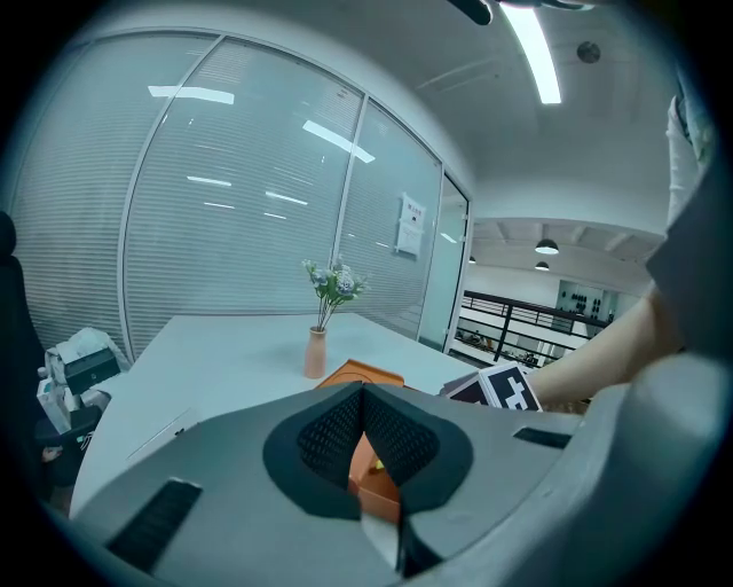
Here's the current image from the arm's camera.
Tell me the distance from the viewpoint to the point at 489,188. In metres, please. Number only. 2.120
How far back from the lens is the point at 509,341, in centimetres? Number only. 220.1
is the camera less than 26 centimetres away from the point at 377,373 no
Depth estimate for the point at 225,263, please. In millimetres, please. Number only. 669
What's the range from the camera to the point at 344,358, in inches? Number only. 21.7
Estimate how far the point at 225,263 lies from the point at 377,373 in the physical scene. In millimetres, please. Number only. 815
